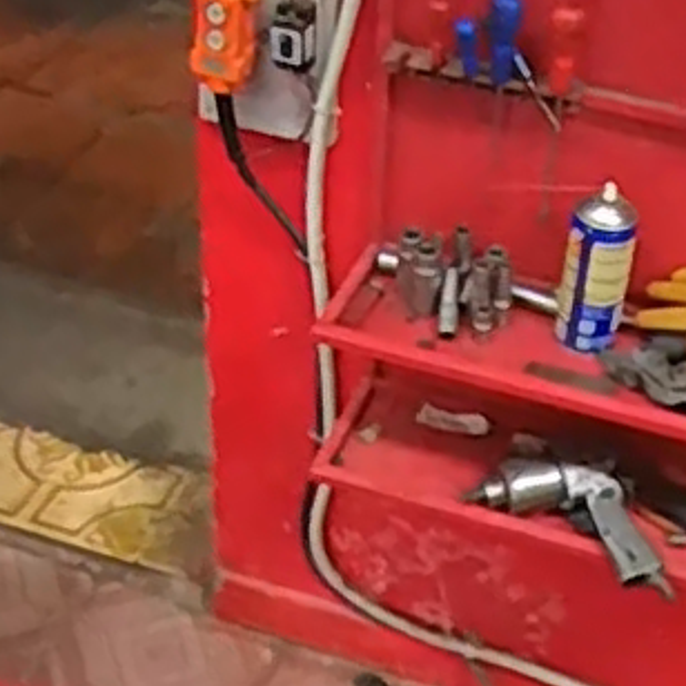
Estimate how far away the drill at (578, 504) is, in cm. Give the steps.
Edge pixels: (477, 485), (673, 591)
Physical span ≈ 22.9 cm
Span in the image = √((673 − 477)² + (591 − 485)²) = 223 px
Focal length ≈ 1270 px
Depth = focal length × physical span / span in the image = 1270 × 22.9 / 223 = 130.4 cm
